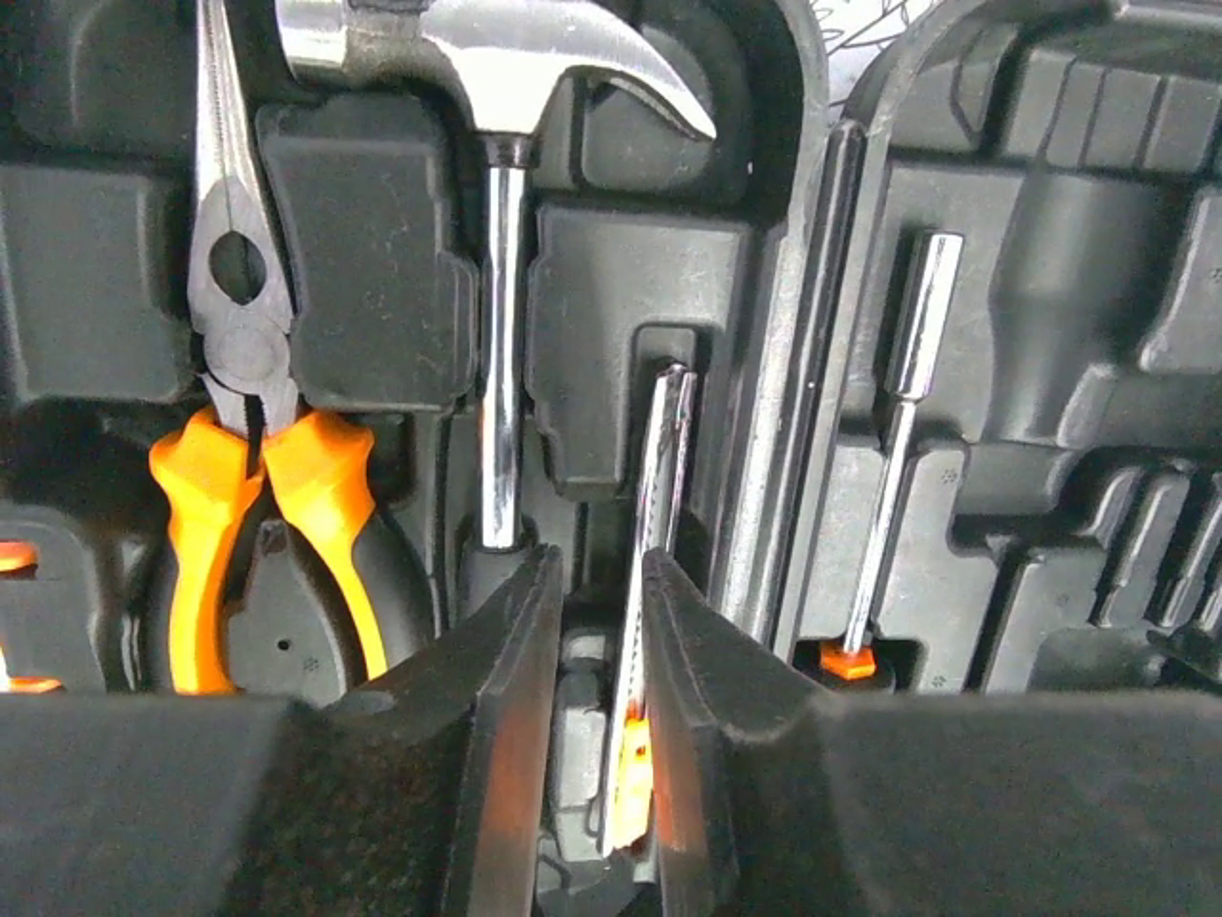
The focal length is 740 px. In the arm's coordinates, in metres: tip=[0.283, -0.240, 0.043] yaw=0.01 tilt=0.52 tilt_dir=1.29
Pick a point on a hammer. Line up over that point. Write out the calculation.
Hammer: at (499, 56)
Spot straight below the gripper: (581, 511)
Offset right in the picture: about -0.015 m
Offset up in the picture: about 0.090 m
Picture right, in the arm's axes = (cos(yaw), sin(yaw)) = (cos(0.01), sin(0.01)) = (1.000, 0.010)
Picture up, in the arm's axes = (-sin(yaw), cos(yaw)) = (-0.010, 1.000)
Move = offset right * picture right + offset up * picture up = -0.015 * (1.000, 0.010) + 0.090 * (-0.010, 1.000) = (-0.016, 0.090) m
New position = tip + move = (0.283, -0.240) + (-0.016, 0.090) = (0.267, -0.150) m
Distance to move = sqrt((-0.016)^2 + 0.090^2) = 0.091 m
Lined up already (within 0.02 m)? 0.091 >= 0.02, so no
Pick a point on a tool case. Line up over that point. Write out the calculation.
Tool case: at (1045, 132)
Spot straight below the gripper: (581, 511)
Offset right in the picture: about 0.098 m
Offset up in the picture: about 0.081 m
Picture right, in the arm's axes = (cos(yaw), sin(yaw)) = (cos(0.01), sin(0.01)) = (1.000, 0.010)
Picture up, in the arm's axes = (-sin(yaw), cos(yaw)) = (-0.010, 1.000)
Move = offset right * picture right + offset up * picture up = 0.098 * (1.000, 0.010) + 0.081 * (-0.010, 1.000) = (0.097, 0.082) m
New position = tip + move = (0.283, -0.240) + (0.097, 0.082) = (0.380, -0.158) m
Distance to move = sqrt(0.097^2 + 0.082^2) = 0.127 m
Lined up already (within 0.02 m)? 0.127 >= 0.02, so no
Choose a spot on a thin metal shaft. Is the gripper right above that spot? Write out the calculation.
Thin metal shaft: at (506, 182)
Spot straight below the gripper: (581, 511)
Offset right in the picture: about -0.014 m
Offset up in the picture: about 0.071 m
Picture right, in the arm's axes = (cos(yaw), sin(yaw)) = (cos(0.01), sin(0.01)) = (1.000, 0.010)
Picture up, in the arm's axes = (-sin(yaw), cos(yaw)) = (-0.010, 1.000)
Move = offset right * picture right + offset up * picture up = -0.014 * (1.000, 0.010) + 0.071 * (-0.010, 1.000) = (-0.015, 0.071) m
New position = tip + move = (0.283, -0.240) + (-0.015, 0.071) = (0.268, -0.169) m
Distance to move = sqrt((-0.015)^2 + 0.071^2) = 0.073 m
Lined up (within 0.02 m)? 0.073 >= 0.02, so no
